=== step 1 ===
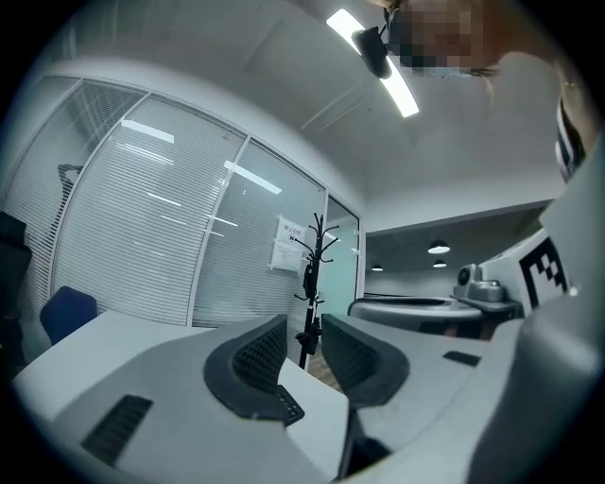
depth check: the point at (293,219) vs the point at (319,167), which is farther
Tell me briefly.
The point at (319,167).

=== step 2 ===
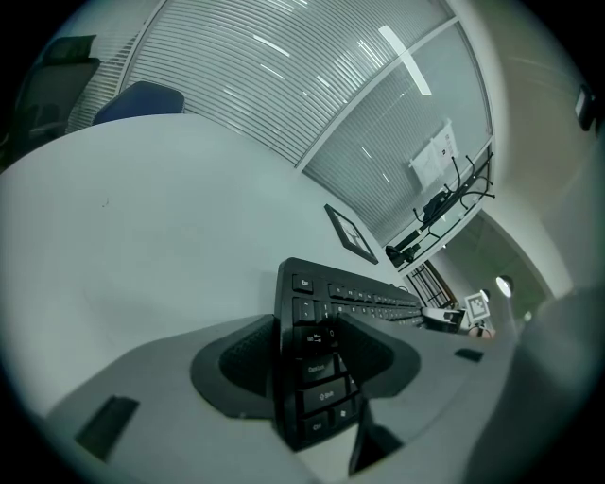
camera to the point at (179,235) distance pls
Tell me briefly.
Roughly 0.3 ft.

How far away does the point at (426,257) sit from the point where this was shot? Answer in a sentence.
It's roughly 5.2 ft from the lens.

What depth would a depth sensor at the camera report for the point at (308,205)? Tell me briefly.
About 1.2 ft from the camera.

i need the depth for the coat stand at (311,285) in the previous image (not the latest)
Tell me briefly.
Close to 3.5 ft.

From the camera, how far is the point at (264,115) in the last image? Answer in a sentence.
I'd say 1.6 ft.

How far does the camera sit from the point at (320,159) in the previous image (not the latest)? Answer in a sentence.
I'd say 5.8 ft.

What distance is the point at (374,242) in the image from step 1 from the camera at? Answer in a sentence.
The camera is 15.7 ft from the point at (374,242) in the image from step 1.

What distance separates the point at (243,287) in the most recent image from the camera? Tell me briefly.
Approximately 0.4 ft.

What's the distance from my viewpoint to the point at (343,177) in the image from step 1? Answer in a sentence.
The camera is 6.8 ft from the point at (343,177) in the image from step 1.

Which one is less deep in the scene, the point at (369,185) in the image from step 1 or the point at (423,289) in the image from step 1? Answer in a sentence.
It looks like the point at (369,185) in the image from step 1 is nearer.

